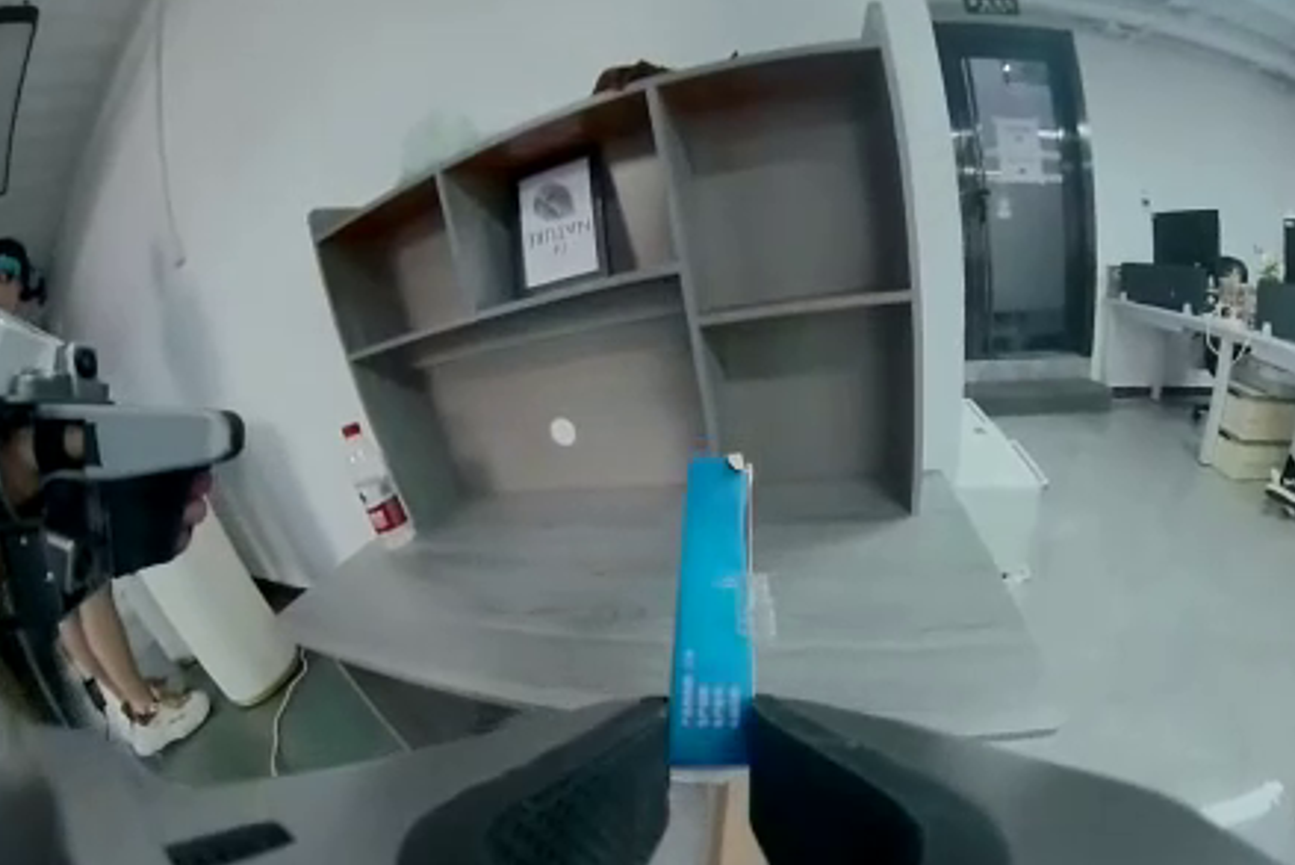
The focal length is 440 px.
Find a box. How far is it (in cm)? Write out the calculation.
Location: (715, 597)
Edge pixels: (708, 771), (722, 456)
Apparent span = √((722 − 708)² + (771 − 456)²) = 315 px
Real span ≈ 9.0 cm
Distance from the camera = focal length × real span ÷ apparent span = 440 × 9.0 ÷ 315 = 12.6 cm
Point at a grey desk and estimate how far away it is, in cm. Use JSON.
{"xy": [650, 577], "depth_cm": 52.1}
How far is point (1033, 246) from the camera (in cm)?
241.5
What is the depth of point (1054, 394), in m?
2.52
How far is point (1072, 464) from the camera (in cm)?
185.4
